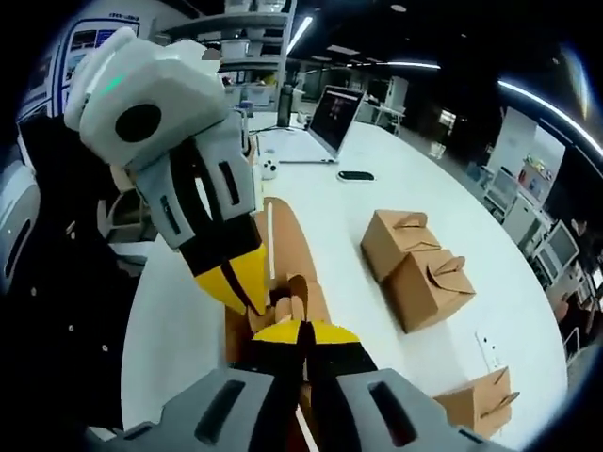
<question>How far away does the white table at (415,188) sit from the point where this was shot in inches? Number only.</question>
<answer>24.0</answer>
<question>From the camera's point of view, how much farther is the point at (359,208) than the point at (363,364) in inches? Number only.</question>
<answer>15.8</answer>
<question>How far is the point at (363,364) to the white table at (415,188) in inches? Number only.</question>
<answer>26.9</answer>
<question>Give me the depth of the brown paper box at (287,259). In inches, please. Number only.</question>
<answer>7.5</answer>
<question>From the point at (241,172), how far is the brown paper box at (287,259) in inches? Number only.</question>
<answer>4.1</answer>
